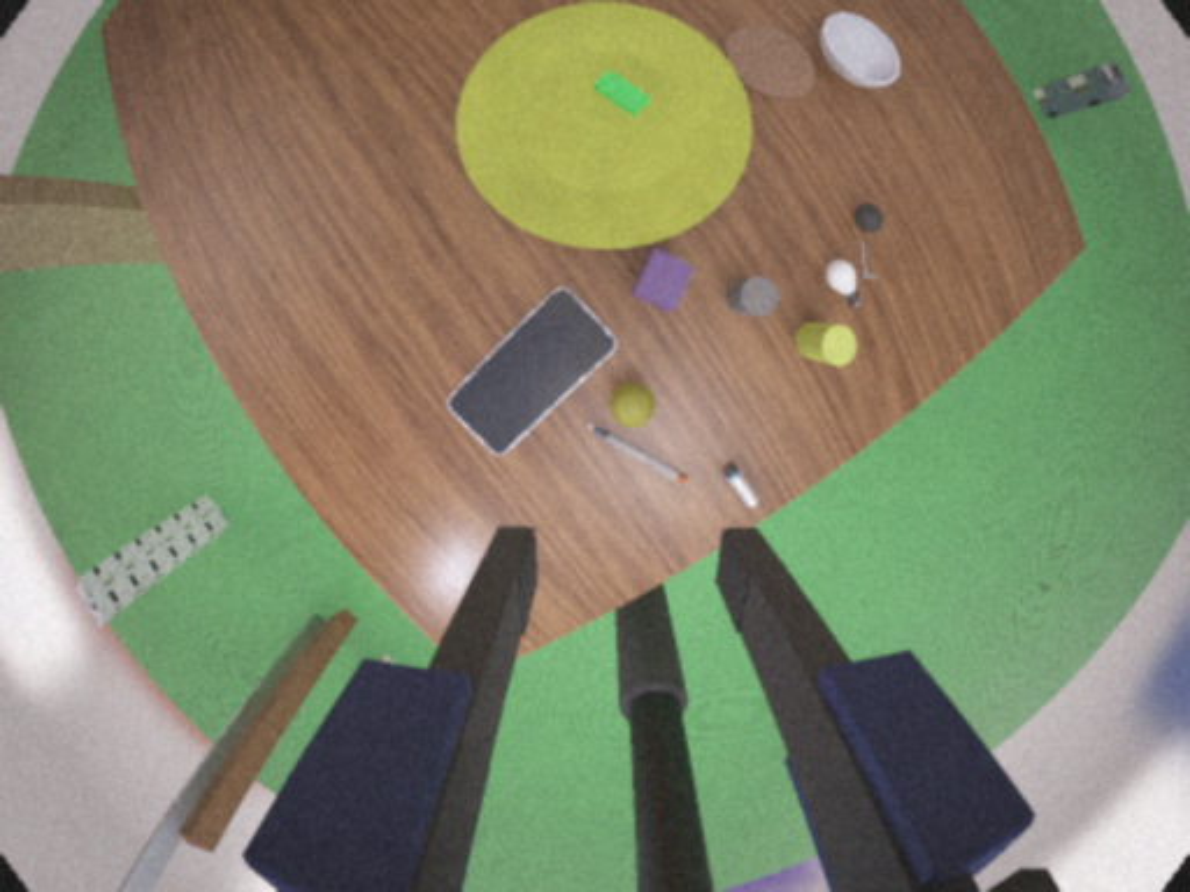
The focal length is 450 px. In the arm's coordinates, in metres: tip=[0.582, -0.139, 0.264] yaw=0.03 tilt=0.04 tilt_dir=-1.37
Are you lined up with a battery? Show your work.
Battery: at (740, 484)
Going straight down, the gripper lands at: (611, 407)
Offset right in the image ≈ 0.126 m
Offset up in the image ≈ -0.076 m
Image right, in the arm's axes = (cos(yaw), sin(yaw)) = (cos(0.03), sin(0.03)) = (1.000, 0.030)
Image up, in the arm's axes = (-sin(yaw), cos(yaw)) = (-0.030, 1.000)
Move = offset right · image right + offset up · image up = 0.126 · (1.000, 0.030) + (-0.076) · (-0.030, 1.000) = (0.128, -0.072) m
Goal = tip + move = (0.582, -0.139) + (0.128, -0.072) = (0.710, -0.211) m
Distance to move = √(0.128² + (-0.072)²) = 0.147 m
Lined up (within 0.02 m)? 0.147 ≥ 0.02, so no
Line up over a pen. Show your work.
Pen: at (642, 454)
Going straight down, the gripper lands at: (611, 407)
Offset right in the image ≈ 0.031 m
Offset up in the image ≈ -0.048 m
Image right, in the arm's axes = (cos(yaw), sin(yaw)) = (cos(0.03), sin(0.03)) = (1.000, 0.030)
Image up, in the arm's axes = (-sin(yaw), cos(yaw)) = (-0.030, 1.000)
Move = offset right · image right + offset up · image up = 0.031 · (1.000, 0.030) + (-0.048) · (-0.030, 1.000) = (0.032, -0.047) m
Goal = tip + move = (0.582, -0.139) + (0.032, -0.047) = (0.614, -0.186) m
Distance to move = √(0.032² + (-0.047)²) = 0.057 m
Already lined up (within 0.02 m)? 0.057 ≥ 0.02, so no
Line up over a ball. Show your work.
Ball: at (633, 405)
Going straight down, the gripper lands at: (611, 407)
Offset right in the image ≈ 0.018 m
Offset up in the image ≈ 0.004 m
Image right, in the arm's axes = (cos(yaw), sin(yaw)) = (cos(0.03), sin(0.03)) = (1.000, 0.030)
Image up, in the arm's axes = (-sin(yaw), cos(yaw)) = (-0.030, 1.000)
Move = offset right · image right + offset up · image up = 0.018 · (1.000, 0.030) + 0.004 · (-0.030, 1.000) = (0.018, 0.005) m
Goal = tip + move = (0.582, -0.139) + (0.018, 0.005) = (0.600, -0.134) m
Distance to move = √(0.018² + 0.005²) = 0.019 m
Already lined up (within 0.02 m)? 0.019 < 0.02, so yes
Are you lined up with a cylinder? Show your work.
Cylinder: at (751, 296)
Going straight down, the gripper lands at: (611, 407)
Offset right in the image ≈ 0.112 m
Offset up in the image ≈ 0.099 m
Image right, in the arm's axes = (cos(yaw), sin(yaw)) = (cos(0.03), sin(0.03)) = (1.000, 0.030)
Image up, in the arm's axes = (-sin(yaw), cos(yaw)) = (-0.030, 1.000)
Move = offset right · image right + offset up · image up = 0.112 · (1.000, 0.030) + 0.099 · (-0.030, 1.000) = (0.109, 0.102) m
Goal = tip + move = (0.582, -0.139) + (0.109, 0.102) = (0.691, -0.037) m
Distance to move = √(0.109² + 0.102²) = 0.149 m
Lined up (within 0.02 m)? 0.149 ≥ 0.02, so no
